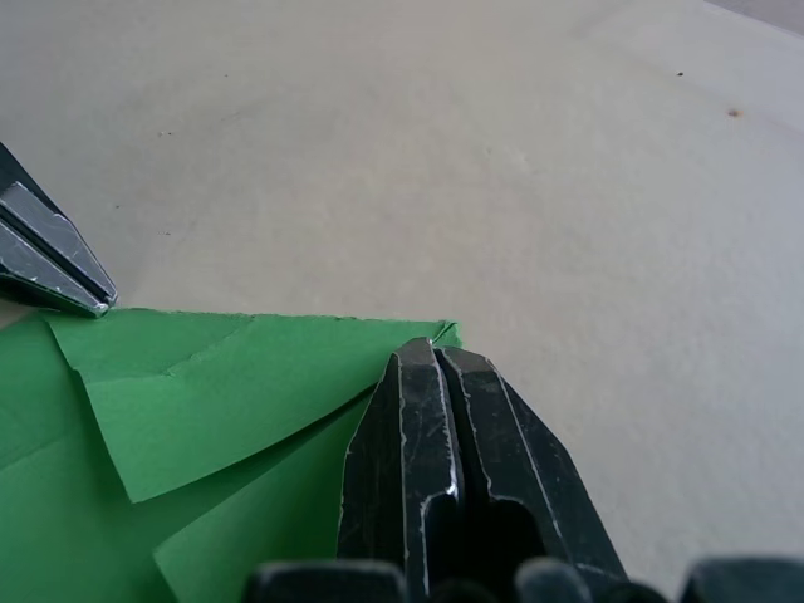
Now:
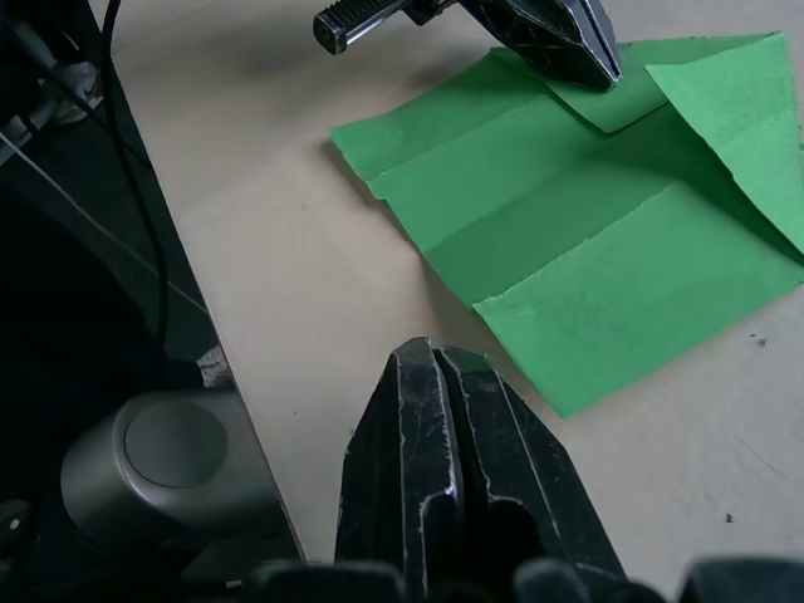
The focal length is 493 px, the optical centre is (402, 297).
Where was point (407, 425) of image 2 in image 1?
on the gripper
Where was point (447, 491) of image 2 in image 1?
on the gripper
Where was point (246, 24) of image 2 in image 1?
out of view
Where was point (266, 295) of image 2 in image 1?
out of view
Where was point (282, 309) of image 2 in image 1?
out of view
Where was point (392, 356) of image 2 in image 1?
on the gripper
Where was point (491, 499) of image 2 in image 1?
on the gripper
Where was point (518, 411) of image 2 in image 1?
on the gripper
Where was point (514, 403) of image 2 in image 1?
on the gripper
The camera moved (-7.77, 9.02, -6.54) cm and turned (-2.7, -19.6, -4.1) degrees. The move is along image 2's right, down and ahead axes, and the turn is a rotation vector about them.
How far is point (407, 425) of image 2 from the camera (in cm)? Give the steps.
In image 1: it moves with the camera, so can't triangulate
Depth ≈ 6.4 cm
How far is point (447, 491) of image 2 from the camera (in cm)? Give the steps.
In image 1: it moves with the camera, so can't triangulate
Depth ≈ 5.7 cm
